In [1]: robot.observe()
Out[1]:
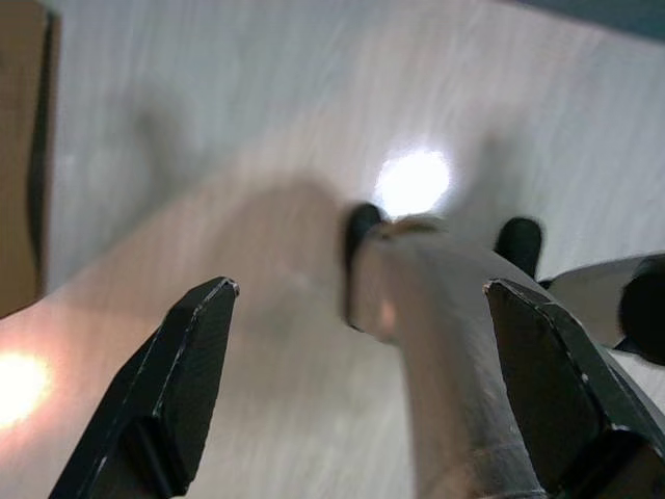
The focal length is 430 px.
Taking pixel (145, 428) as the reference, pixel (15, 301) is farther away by 46.2 centimetres.
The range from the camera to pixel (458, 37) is 59.4 centimetres.
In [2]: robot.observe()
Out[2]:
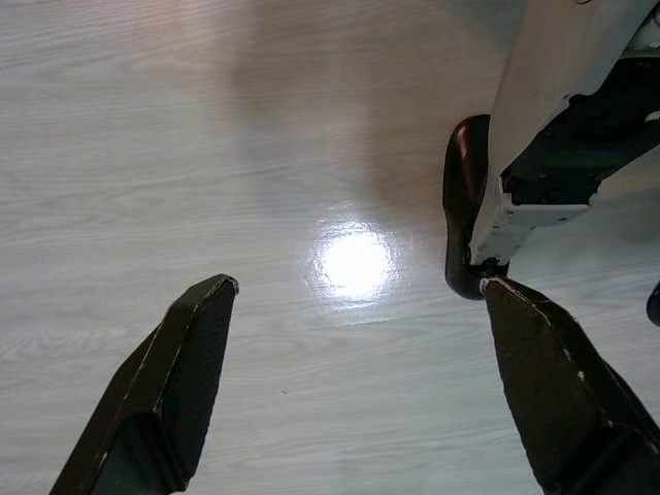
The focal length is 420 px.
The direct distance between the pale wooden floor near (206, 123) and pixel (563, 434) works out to 45.0 centimetres.
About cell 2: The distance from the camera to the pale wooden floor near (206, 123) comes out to 45.2 centimetres.
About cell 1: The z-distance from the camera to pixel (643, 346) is 32.0 centimetres.
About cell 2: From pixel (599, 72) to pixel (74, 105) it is 47.6 centimetres.
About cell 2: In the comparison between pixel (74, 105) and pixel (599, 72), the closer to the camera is pixel (599, 72).
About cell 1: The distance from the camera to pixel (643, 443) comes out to 6.4 centimetres.
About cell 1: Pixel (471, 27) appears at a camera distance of 59.3 centimetres.
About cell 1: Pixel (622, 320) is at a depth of 33.7 centimetres.
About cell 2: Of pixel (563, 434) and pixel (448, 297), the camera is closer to pixel (563, 434).
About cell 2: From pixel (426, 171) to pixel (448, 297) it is 16.0 centimetres.
